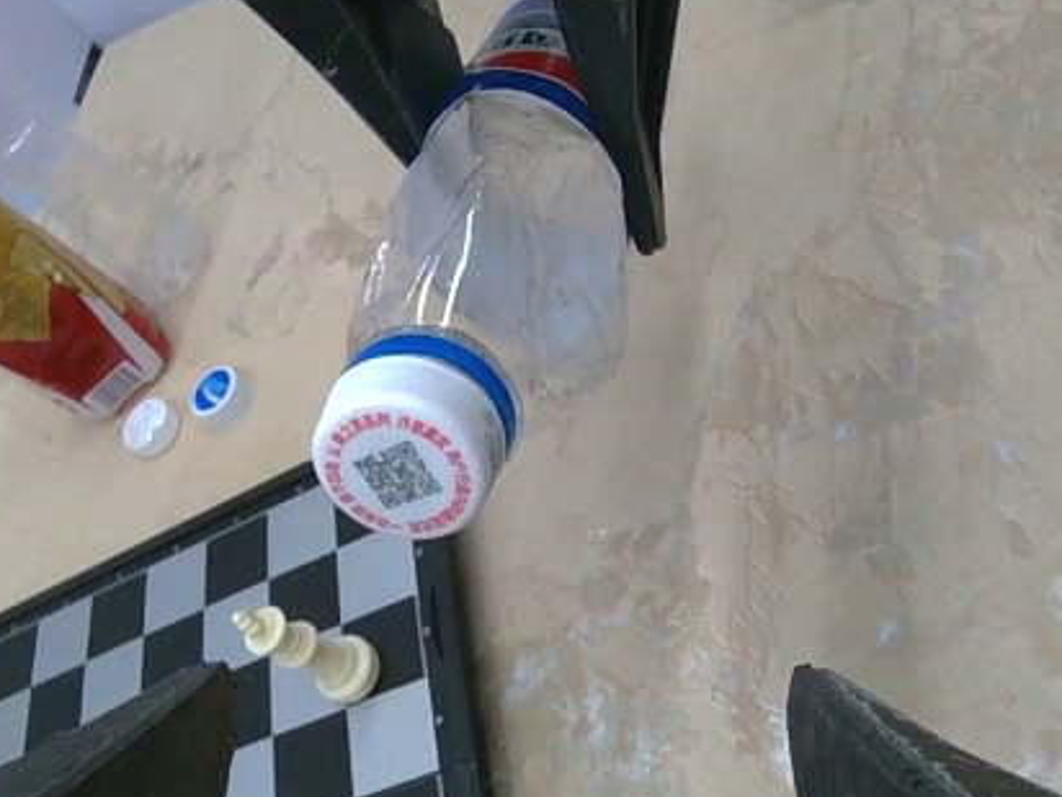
Tell me how wide the white cap at pixel (x=411, y=434) is. Roughly is fine. 29 millimetres
